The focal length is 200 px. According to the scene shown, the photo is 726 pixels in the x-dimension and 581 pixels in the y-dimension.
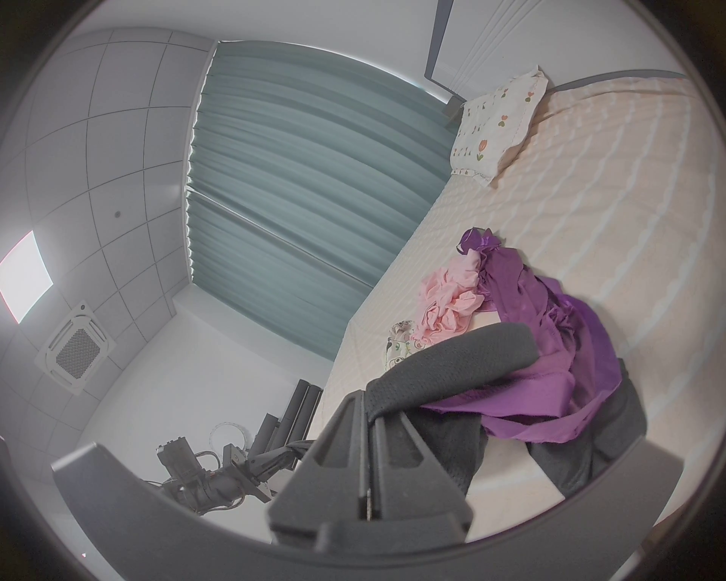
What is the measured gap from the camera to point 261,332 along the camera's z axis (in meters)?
2.797

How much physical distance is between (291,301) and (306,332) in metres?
0.576

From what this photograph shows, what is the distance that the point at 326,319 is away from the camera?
2501mm

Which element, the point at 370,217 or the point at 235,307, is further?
the point at 235,307

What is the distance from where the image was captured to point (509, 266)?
0.996ft

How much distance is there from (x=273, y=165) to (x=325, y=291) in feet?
4.587

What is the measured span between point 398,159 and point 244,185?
4.868ft

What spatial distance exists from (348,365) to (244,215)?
1852 mm

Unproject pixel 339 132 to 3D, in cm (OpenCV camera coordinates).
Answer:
(-17.4, -123.6, 126.4)

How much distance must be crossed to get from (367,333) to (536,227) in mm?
941

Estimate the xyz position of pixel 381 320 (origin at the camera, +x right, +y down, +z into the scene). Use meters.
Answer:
(0.097, 0.151, 0.982)

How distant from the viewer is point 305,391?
2.561 meters

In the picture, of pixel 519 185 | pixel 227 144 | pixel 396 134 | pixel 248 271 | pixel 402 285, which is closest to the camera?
pixel 519 185

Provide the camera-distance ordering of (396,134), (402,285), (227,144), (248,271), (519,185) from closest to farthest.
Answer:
(519,185)
(402,285)
(396,134)
(227,144)
(248,271)

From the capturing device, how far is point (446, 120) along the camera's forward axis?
1.088 metres

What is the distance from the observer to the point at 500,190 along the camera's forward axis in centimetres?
47.4

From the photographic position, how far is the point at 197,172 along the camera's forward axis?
1584mm

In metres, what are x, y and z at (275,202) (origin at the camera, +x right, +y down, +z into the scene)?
(-0.828, -0.848, 1.692)

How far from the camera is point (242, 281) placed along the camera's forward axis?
2.396 metres

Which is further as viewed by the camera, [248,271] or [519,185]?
[248,271]

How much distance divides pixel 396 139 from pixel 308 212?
0.986m

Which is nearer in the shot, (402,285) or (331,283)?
(402,285)

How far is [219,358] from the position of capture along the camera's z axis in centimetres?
244.5
